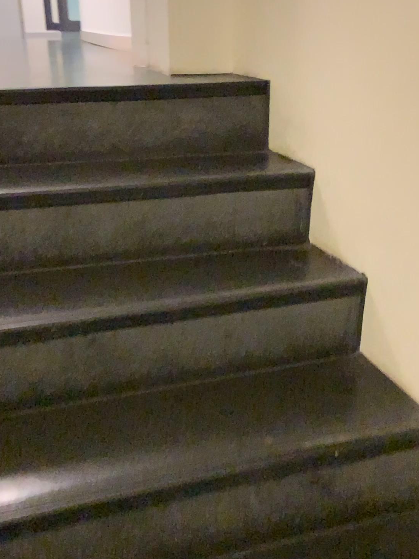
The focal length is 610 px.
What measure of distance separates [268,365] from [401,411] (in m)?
0.27

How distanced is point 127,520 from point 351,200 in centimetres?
74

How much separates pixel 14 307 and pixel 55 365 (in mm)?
135

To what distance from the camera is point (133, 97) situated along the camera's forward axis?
1.49m

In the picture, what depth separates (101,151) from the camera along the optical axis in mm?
1485

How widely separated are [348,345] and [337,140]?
42 centimetres

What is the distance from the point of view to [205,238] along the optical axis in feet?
4.48

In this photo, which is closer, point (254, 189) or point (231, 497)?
point (231, 497)

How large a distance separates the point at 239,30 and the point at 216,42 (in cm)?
9

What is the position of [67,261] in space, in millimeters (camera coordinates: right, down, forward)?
(-300, -38, 1291)

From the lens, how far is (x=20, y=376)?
107cm

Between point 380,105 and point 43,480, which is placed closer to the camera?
point 43,480

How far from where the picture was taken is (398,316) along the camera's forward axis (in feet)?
3.68

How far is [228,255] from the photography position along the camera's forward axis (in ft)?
4.53

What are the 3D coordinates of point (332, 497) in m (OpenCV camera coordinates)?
(0.21, 0.37, 1.03)

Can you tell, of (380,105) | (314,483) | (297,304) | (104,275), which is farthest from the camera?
(104,275)

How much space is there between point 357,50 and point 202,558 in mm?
936

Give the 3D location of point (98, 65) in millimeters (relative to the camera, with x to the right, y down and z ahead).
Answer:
(-379, -731, 2117)

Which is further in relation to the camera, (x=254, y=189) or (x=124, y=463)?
(x=254, y=189)

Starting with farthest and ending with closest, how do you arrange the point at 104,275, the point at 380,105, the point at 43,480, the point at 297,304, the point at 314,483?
the point at 104,275 → the point at 297,304 → the point at 380,105 → the point at 314,483 → the point at 43,480

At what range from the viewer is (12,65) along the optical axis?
232 centimetres

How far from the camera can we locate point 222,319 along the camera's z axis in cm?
116

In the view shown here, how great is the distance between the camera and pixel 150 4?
206 centimetres
